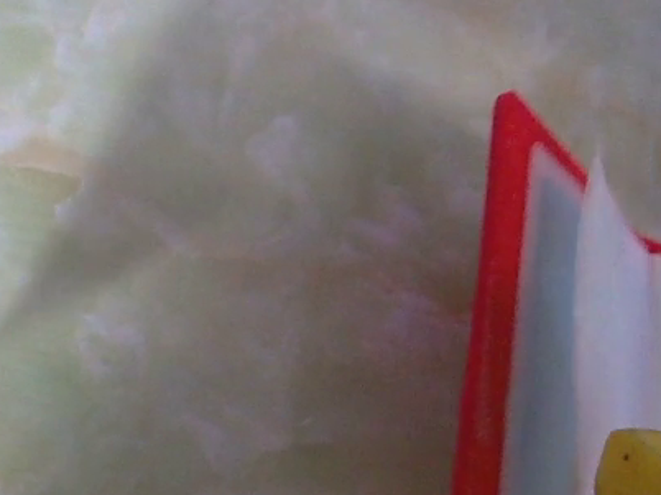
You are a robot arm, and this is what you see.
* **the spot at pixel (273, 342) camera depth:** 12.8 centimeters.
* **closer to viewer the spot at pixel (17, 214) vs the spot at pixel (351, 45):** The spot at pixel (17, 214).
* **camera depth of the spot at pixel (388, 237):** 14.3 centimeters.
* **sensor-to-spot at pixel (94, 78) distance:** 12.5 centimeters.
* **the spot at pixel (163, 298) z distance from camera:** 12.1 centimeters.
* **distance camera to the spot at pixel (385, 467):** 13.1 centimeters.
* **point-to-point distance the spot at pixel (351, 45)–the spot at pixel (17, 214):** 8.3 centimeters.
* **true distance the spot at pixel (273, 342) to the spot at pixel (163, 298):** 2.3 centimeters.
